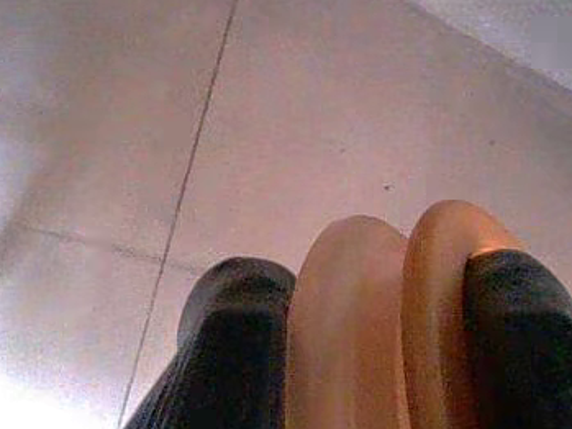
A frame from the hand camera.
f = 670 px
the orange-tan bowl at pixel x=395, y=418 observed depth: 6.9 centimetres
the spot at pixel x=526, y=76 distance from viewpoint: 68.7 centimetres
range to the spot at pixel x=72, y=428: 60.6 centimetres
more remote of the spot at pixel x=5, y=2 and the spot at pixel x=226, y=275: the spot at pixel x=5, y=2
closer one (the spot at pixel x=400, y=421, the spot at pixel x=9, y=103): the spot at pixel x=400, y=421
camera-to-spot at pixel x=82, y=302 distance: 61.4 centimetres
